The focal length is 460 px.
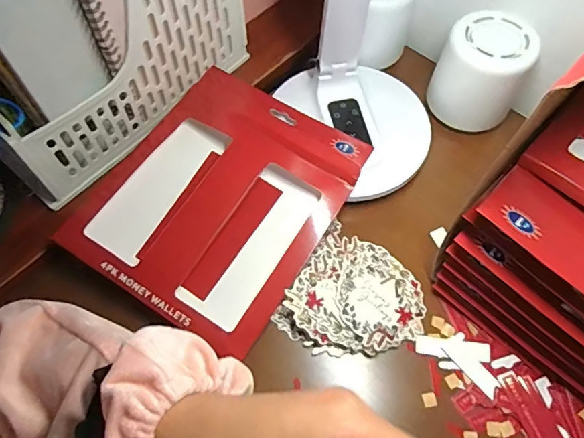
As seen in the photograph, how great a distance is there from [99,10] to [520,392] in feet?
1.421

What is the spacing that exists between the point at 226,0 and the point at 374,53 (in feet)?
0.568

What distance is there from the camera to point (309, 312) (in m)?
0.380

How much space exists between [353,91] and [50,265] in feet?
1.109

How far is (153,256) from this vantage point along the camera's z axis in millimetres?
389

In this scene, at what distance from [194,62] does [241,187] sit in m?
0.142

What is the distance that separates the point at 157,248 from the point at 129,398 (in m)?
0.202

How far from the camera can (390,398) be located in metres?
0.371

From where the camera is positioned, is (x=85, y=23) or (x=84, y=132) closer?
(x=85, y=23)

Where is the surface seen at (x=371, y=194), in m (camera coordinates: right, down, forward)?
(0.075, -0.023, 0.434)

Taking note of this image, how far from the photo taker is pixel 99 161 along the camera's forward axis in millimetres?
433

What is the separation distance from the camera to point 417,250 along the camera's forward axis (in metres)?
0.437

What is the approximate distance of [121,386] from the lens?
0.205 meters

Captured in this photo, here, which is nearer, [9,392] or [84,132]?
[9,392]

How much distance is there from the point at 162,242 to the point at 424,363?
24.2 centimetres

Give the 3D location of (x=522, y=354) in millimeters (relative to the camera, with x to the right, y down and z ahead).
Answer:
(189, 111, 378)

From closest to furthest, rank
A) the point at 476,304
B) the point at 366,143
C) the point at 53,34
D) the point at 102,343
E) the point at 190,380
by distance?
the point at 190,380 < the point at 102,343 < the point at 53,34 < the point at 476,304 < the point at 366,143

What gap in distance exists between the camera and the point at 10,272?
0.394 m

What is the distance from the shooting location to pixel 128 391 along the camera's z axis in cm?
20.4

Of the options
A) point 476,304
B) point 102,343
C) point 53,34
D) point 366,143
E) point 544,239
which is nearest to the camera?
point 102,343

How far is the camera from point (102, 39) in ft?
1.161

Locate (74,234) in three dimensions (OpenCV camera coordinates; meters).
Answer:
(-0.184, 0.013, 0.388)

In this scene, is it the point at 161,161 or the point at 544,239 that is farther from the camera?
the point at 161,161
